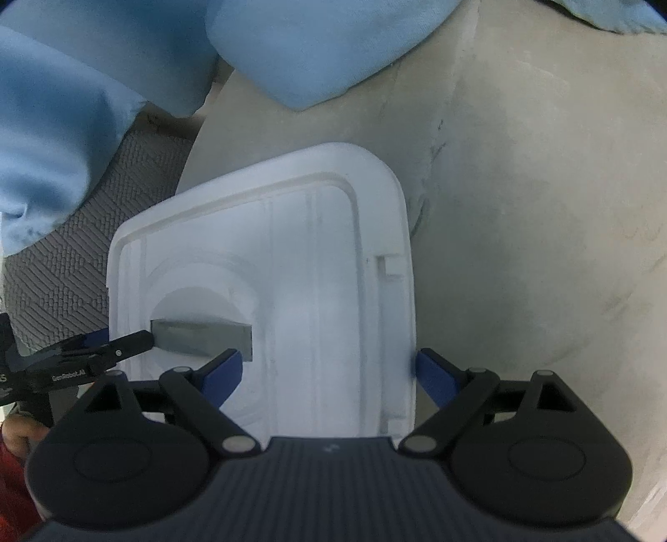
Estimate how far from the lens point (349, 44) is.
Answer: Around 18.1 centimetres.
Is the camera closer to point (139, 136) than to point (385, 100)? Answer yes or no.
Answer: No.
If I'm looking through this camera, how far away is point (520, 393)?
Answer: Around 7.7 centimetres.
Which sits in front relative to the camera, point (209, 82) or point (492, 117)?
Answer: Point (492, 117).
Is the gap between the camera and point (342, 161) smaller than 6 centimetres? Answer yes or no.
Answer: No.
